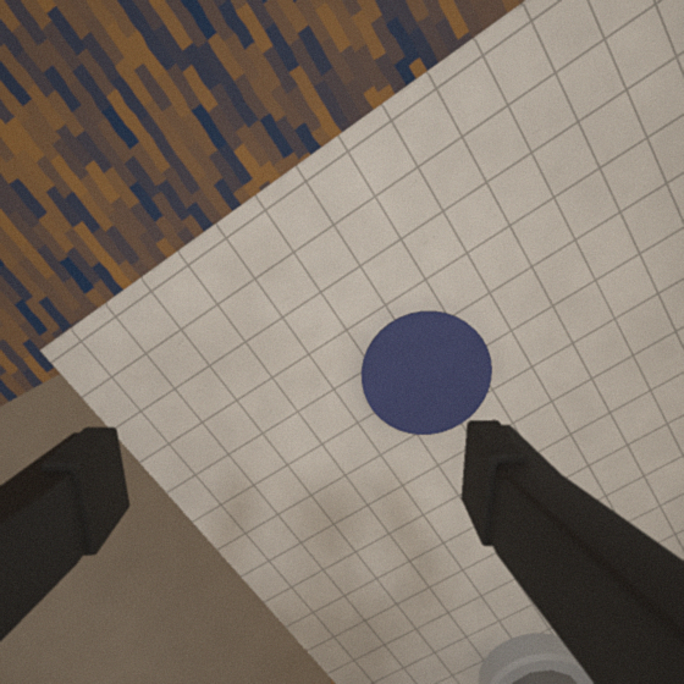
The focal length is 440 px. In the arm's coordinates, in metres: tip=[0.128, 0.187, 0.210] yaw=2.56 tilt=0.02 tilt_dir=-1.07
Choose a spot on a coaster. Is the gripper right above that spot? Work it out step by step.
Coaster: pixel (426, 373)
Where the gripper would land: (323, 310)
Error right in the picture: about 0.067 m
Error up in the picture: about -0.042 m
Picture right, in the arm's axes = (cos(yaw), sin(yaw)) = (cos(2.56), sin(2.56)) = (-0.836, 0.549)
Picture up, in the arm's axes = (-sin(yaw), cos(yaw)) = (-0.549, -0.836)
Move = error right * picture right + error up * picture up = 0.067 * (-0.836, 0.549) + (-0.042) * (-0.549, -0.836) = (-0.033, 0.072) m
Goal = tip + move = (0.128, 0.187) + (-0.033, 0.072) = (0.095, 0.259) m
Length of the move = sqrt((-0.033)^2 + 0.072^2) = 0.079 m
Lined up (within 0.02 m)? 0.079 >= 0.02, so no
